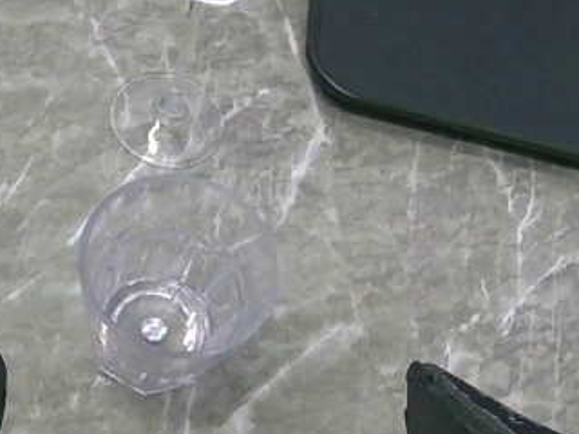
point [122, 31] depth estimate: 454 mm.
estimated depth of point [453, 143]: 495 mm.
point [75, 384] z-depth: 338 mm.
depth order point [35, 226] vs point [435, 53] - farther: Point [435, 53].
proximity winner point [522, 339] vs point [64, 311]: Point [64, 311].
